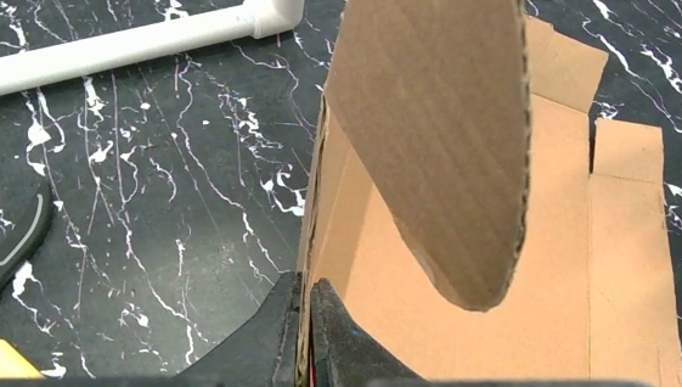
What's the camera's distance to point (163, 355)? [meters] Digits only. 0.314
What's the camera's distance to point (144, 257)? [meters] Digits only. 0.344
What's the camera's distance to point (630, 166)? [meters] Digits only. 0.464
